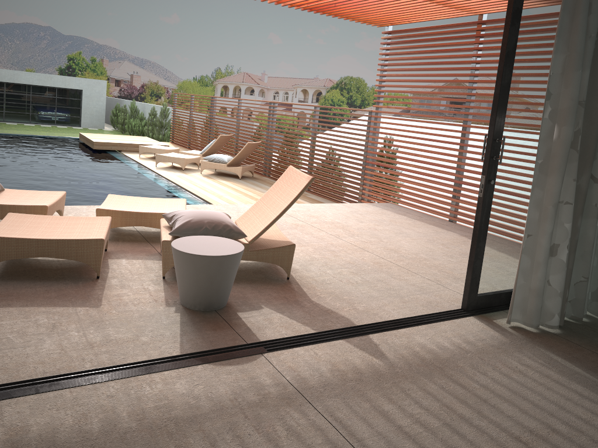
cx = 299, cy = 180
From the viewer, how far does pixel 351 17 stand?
789cm

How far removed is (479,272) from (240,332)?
1.78m

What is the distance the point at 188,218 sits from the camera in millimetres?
3922

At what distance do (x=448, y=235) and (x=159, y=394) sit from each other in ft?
15.4

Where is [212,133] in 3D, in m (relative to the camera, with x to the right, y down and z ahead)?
(-2.45, -1.35, 14.70)

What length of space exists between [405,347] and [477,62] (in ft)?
16.0

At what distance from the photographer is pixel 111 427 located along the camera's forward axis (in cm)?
204

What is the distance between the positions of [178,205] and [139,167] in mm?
6808

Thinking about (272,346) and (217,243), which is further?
(217,243)

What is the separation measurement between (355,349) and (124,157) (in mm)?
11119

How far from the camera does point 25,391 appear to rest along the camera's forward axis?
87.1 inches

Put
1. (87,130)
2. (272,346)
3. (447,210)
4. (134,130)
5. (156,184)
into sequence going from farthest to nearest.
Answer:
1. (87,130)
2. (134,130)
3. (156,184)
4. (447,210)
5. (272,346)

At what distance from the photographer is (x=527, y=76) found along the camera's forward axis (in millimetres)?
3640

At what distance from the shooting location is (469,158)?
6905 mm

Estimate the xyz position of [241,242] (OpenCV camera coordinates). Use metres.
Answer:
(-0.44, 0.47, 3.95)

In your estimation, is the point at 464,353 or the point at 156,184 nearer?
the point at 464,353

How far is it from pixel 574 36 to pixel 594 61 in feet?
1.09

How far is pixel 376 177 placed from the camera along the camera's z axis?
954 cm

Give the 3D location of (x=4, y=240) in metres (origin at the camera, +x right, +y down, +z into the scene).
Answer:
(-1.97, 0.40, 3.45)

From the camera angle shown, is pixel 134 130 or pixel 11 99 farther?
pixel 11 99

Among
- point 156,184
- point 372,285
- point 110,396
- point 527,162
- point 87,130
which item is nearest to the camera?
point 110,396

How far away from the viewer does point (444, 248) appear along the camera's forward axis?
5.60 m

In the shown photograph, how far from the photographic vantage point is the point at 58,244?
3549 mm
